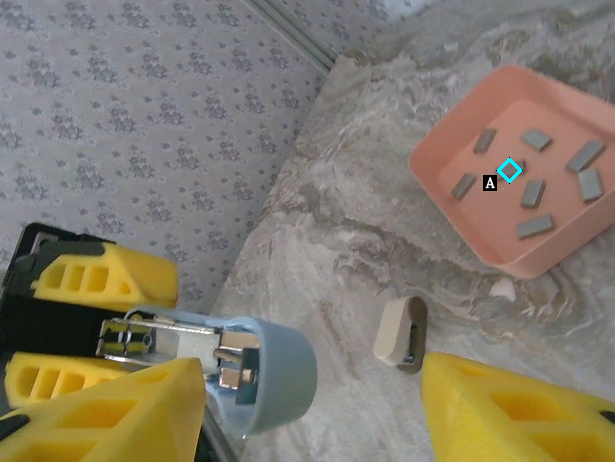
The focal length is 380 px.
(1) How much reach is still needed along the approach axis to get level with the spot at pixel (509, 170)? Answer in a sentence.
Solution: The remaining forward travel before the fingers are even with the spot at pixel (509, 170) is 25.9 centimeters.
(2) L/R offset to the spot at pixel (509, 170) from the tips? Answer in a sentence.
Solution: Measured left/right from the fingertips, the spot at pixel (509, 170) sits 18.2 centimeters to the right.
